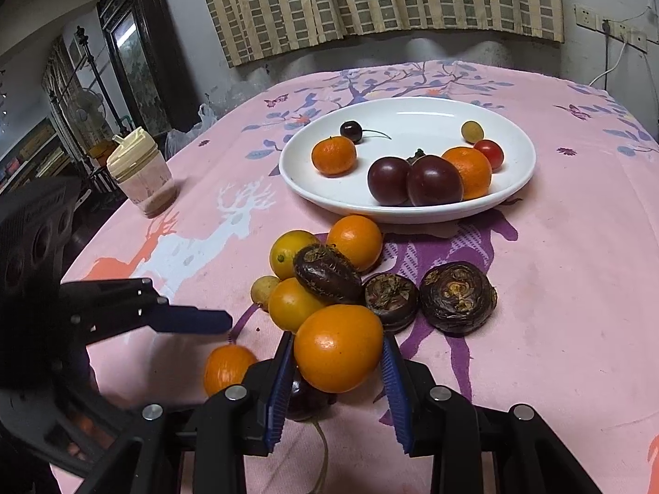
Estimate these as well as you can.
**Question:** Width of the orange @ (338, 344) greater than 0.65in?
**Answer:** Yep.

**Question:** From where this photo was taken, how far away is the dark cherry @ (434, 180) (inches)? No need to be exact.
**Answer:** 7in.

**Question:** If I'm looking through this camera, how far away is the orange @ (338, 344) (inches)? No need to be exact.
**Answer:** 4in.

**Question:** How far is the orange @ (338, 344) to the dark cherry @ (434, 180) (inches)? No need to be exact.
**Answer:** 5in.

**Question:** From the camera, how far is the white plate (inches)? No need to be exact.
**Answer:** 13in.

